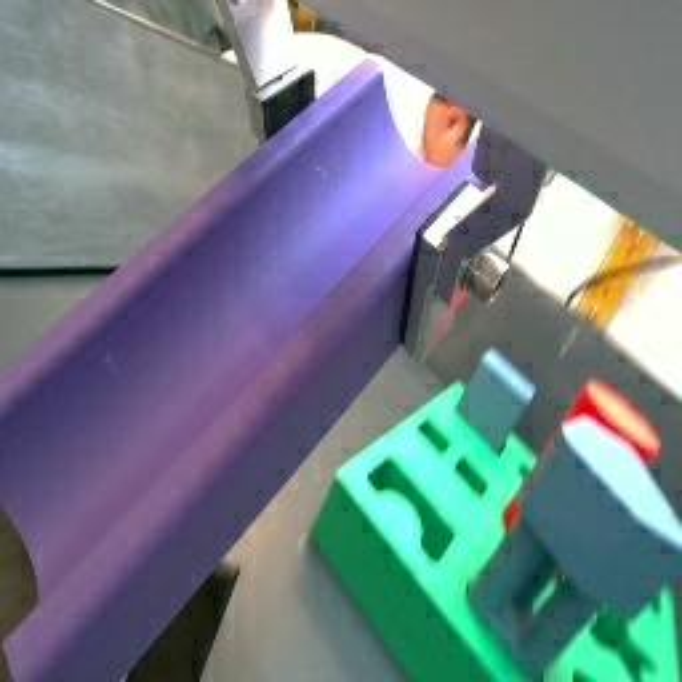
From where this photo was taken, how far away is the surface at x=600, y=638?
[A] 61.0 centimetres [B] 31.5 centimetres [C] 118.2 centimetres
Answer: [B] 31.5 centimetres
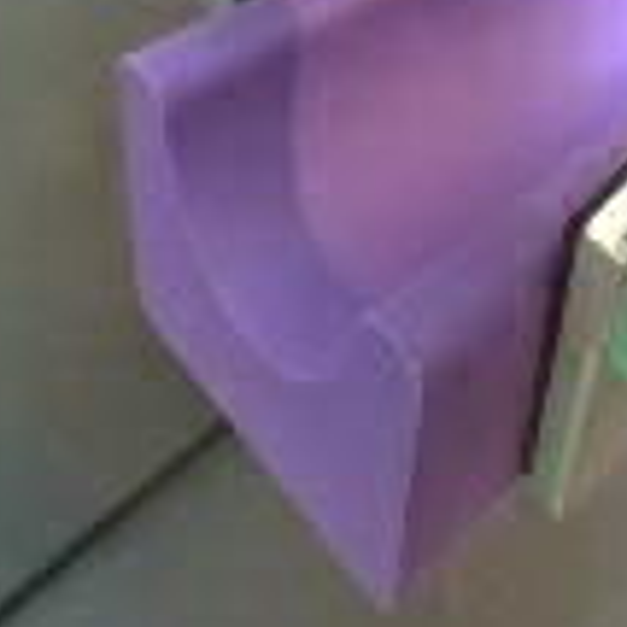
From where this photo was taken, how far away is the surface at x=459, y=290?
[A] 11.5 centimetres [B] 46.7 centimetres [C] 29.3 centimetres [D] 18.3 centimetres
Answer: [A] 11.5 centimetres
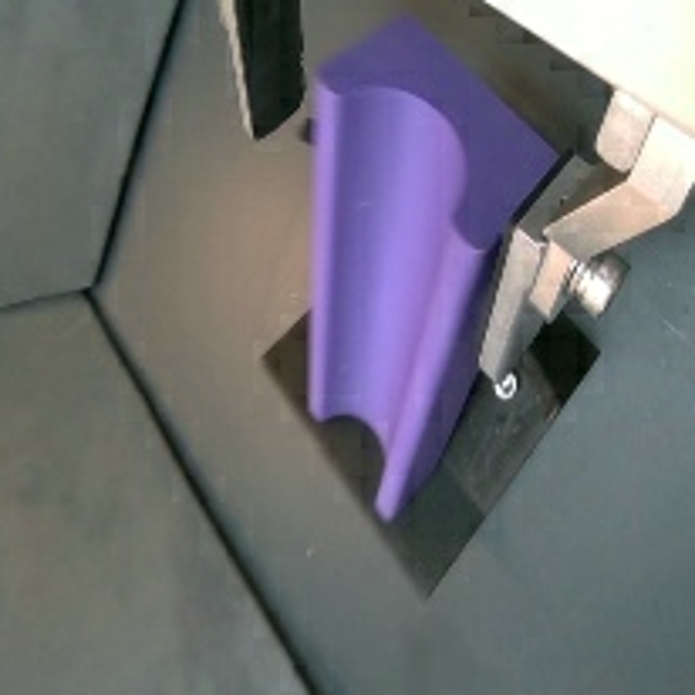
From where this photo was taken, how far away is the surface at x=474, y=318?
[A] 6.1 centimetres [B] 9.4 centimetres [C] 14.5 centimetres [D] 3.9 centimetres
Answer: [C] 14.5 centimetres
